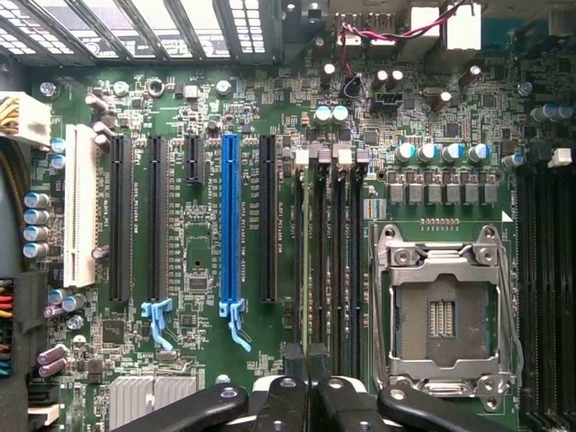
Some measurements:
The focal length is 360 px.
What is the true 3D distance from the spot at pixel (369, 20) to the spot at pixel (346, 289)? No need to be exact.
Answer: approx. 15 centimetres
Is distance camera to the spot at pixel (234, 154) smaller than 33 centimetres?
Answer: yes
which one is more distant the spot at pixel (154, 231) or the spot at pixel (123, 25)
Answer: the spot at pixel (154, 231)
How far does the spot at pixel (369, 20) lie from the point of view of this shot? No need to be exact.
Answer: approx. 19 centimetres
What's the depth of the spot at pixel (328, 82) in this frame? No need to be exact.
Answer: approx. 20 centimetres
